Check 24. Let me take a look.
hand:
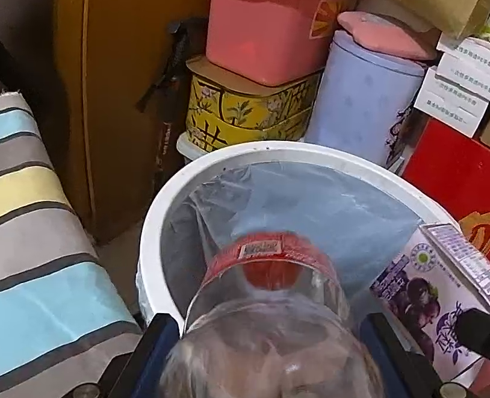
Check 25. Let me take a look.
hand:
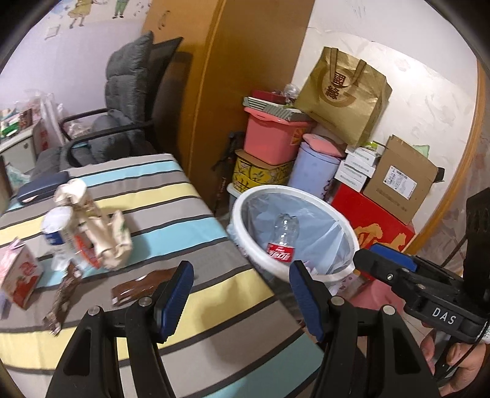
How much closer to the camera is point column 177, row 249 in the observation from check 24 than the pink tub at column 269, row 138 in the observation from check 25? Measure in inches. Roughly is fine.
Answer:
17 inches
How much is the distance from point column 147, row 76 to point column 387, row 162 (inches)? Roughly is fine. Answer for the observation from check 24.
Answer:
19 inches
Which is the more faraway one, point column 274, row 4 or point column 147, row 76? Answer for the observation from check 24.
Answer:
point column 147, row 76
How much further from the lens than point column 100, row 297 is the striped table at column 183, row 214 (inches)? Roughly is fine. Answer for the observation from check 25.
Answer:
5 inches
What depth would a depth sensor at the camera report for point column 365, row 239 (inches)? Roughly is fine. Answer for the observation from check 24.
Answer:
13 inches
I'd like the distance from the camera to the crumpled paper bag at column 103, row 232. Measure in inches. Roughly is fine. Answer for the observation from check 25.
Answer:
7 inches
